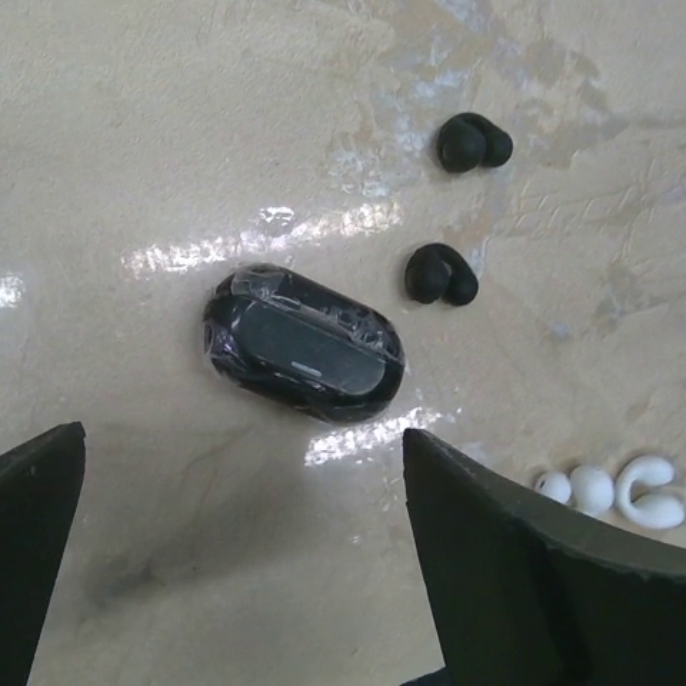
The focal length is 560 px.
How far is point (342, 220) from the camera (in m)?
0.20
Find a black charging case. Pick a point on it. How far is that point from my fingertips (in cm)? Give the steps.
Where the fingertips would meet: pixel (241, 439), depth ≈ 14.8 cm
Black charging case: pixel (289, 339), depth ≈ 16.5 cm
Forward = object depth - fingertip depth = 16.5 - 14.8 = 1.7 cm
Right of the fingertips ≈ 1.3 cm
Down from the fingertips ≈ -2.7 cm
Total distance = sqrt(forward^2 + right^2 + down^2) = sqrt(1.7^2 + 1.3^2 + (-2.7)^2) = 3.4 cm
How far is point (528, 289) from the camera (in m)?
0.21
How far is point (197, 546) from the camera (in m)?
0.18
